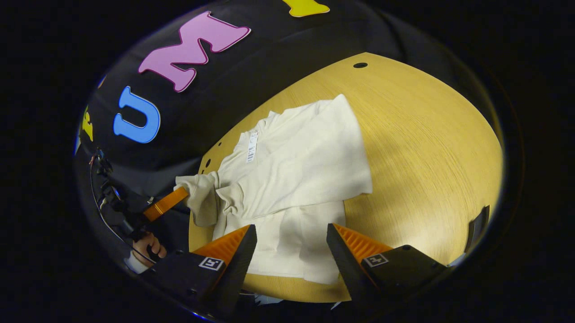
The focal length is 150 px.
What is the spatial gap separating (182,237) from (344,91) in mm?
1340

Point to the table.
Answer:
[426,148]

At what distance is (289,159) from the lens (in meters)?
0.301

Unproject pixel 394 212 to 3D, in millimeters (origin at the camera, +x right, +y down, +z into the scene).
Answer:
(141, 72, 144)

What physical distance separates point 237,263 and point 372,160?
0.226 m

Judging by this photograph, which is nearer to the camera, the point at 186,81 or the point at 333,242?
the point at 333,242

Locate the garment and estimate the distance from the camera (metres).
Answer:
[305,161], 0.266 metres

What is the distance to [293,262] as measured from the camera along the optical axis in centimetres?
18.2

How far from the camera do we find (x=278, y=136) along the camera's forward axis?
383 mm

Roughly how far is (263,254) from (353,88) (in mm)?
489

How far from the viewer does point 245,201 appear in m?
0.340

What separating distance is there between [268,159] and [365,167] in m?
0.228

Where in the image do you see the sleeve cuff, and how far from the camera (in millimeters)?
(197, 197), 297 millimeters

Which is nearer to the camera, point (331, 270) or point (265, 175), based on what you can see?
point (331, 270)

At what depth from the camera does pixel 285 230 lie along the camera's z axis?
0.716ft

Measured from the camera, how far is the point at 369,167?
0.181 meters

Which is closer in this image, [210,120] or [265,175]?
[265,175]

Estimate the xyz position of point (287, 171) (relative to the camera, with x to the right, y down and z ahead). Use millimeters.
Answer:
(-2, 15, 286)

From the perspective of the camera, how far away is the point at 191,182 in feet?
0.981

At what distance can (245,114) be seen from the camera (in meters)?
0.624
